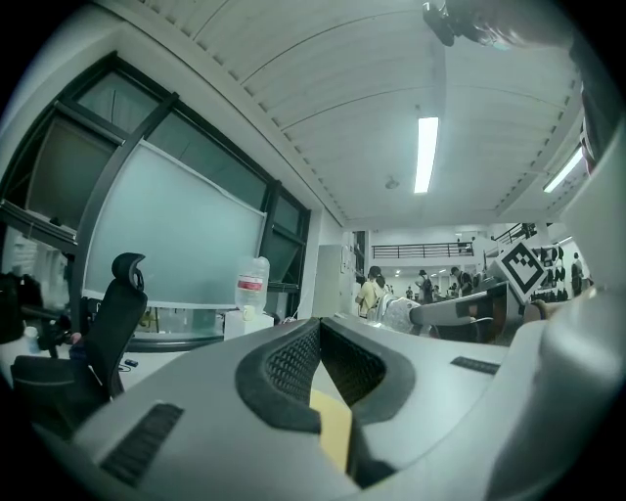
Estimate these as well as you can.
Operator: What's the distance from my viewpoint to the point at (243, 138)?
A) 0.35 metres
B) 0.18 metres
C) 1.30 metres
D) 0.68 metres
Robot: C
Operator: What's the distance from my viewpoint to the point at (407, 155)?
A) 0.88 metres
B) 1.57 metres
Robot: B
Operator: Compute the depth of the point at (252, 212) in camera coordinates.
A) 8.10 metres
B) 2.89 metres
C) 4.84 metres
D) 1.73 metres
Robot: D
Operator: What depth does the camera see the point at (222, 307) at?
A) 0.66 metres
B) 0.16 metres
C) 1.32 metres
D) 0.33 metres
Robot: C
